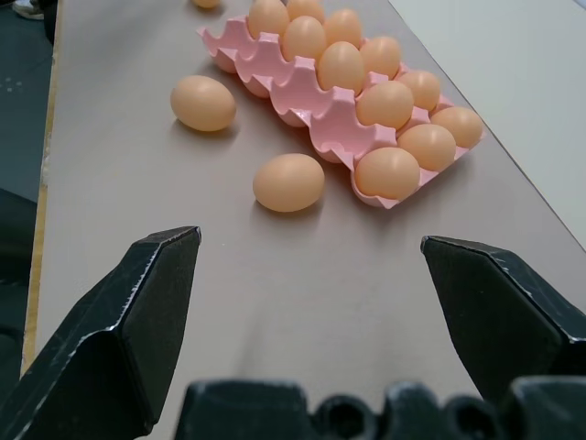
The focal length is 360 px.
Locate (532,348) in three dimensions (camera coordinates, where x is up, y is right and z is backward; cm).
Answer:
(-2.3, 4.2, -6.2)

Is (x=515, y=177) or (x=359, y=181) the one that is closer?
(x=359, y=181)

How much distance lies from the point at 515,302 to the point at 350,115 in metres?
0.232

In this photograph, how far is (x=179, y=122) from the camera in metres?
0.279

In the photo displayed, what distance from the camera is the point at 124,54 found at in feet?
1.043

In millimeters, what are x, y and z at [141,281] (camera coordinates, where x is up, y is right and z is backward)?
(-11, -26, -64)

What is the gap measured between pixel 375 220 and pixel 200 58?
0.220m

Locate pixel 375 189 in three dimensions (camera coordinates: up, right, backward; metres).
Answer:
(0.019, 0.057, -0.239)

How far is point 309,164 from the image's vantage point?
0.234 metres

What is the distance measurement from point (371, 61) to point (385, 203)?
0.143 meters

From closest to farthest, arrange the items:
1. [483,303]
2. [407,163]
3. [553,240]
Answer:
[483,303], [407,163], [553,240]

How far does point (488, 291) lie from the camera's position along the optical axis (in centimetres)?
7.3

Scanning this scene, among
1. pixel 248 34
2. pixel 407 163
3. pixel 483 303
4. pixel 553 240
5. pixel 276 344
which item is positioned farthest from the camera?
pixel 248 34

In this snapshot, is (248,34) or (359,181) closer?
(359,181)

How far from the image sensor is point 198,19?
37.1 cm

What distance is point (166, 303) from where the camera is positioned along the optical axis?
0.242 ft

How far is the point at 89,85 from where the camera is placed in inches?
11.35

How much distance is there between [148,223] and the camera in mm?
225

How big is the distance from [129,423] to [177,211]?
0.179 meters

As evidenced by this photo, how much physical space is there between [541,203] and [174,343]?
1.055 feet

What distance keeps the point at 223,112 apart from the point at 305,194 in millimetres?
90

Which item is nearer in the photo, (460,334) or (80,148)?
(460,334)

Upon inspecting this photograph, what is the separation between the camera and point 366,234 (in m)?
0.247
